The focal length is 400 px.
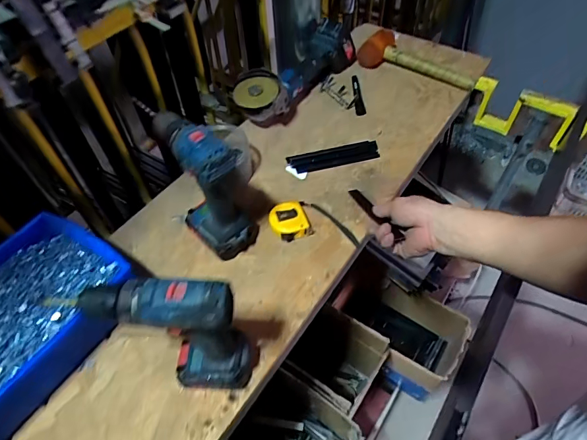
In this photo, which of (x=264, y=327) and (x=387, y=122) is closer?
(x=264, y=327)

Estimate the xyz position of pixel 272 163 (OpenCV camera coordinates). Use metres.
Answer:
(-0.043, -0.112, 0.792)

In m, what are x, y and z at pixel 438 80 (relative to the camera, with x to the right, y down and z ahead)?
(0.331, -0.320, 0.909)

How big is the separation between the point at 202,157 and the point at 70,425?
38.3 centimetres

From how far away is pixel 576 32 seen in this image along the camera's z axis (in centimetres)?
106.2

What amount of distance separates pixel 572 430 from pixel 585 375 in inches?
58.27

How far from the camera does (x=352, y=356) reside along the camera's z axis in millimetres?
1235

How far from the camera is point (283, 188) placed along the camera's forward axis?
0.752m

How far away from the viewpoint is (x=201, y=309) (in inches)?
14.84

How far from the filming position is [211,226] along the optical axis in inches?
24.56

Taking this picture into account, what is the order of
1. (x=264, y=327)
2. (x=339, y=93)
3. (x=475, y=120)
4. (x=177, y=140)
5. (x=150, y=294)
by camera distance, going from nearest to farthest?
(x=150, y=294) → (x=177, y=140) → (x=264, y=327) → (x=339, y=93) → (x=475, y=120)

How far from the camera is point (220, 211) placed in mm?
600

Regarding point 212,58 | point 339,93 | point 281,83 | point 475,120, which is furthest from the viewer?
point 212,58

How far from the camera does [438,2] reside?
2359 mm

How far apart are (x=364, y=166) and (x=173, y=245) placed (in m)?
0.388

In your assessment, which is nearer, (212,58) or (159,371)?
(159,371)

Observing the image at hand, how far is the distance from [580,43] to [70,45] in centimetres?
123.9

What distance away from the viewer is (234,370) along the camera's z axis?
1.640 ft

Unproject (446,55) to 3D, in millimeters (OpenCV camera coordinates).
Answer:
(386, -416, 1005)

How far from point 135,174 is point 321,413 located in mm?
785

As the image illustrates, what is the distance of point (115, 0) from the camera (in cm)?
78.9

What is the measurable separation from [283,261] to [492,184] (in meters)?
1.817

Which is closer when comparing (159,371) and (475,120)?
(159,371)
